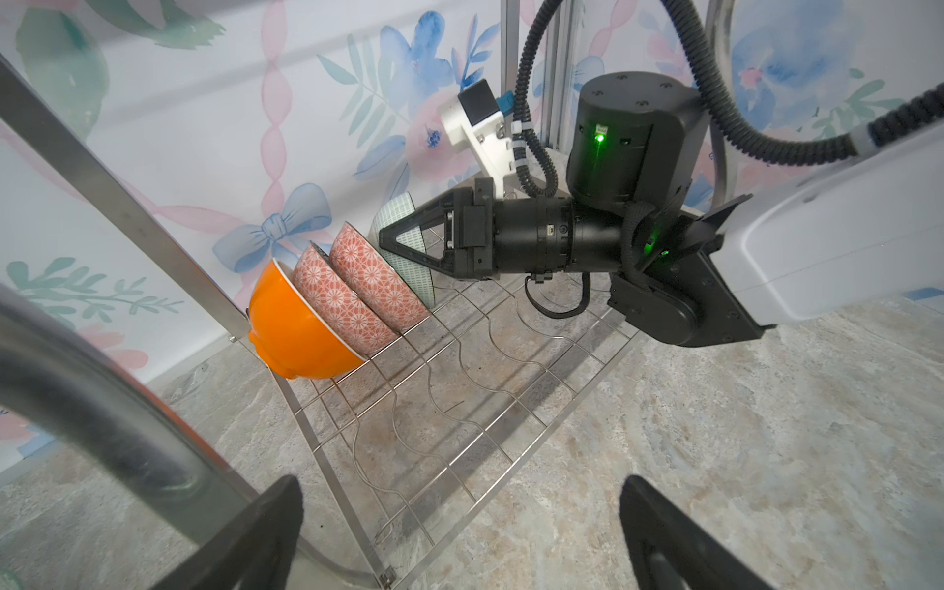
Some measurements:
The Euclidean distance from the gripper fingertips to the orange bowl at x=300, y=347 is 211 mm.
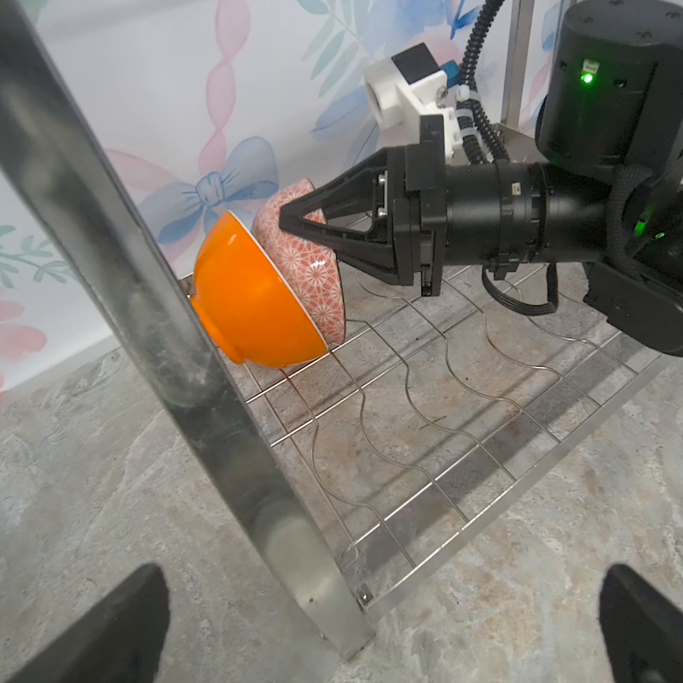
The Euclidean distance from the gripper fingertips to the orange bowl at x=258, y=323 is 215 mm.
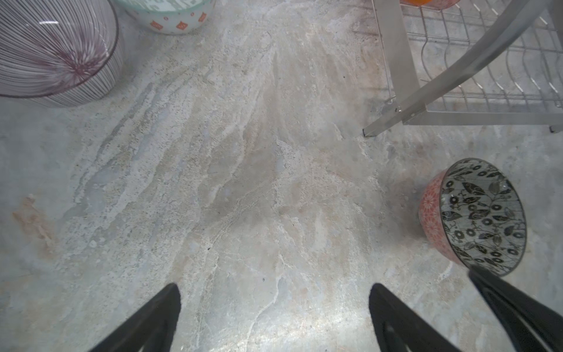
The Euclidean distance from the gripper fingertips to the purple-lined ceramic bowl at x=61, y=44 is 283 mm.
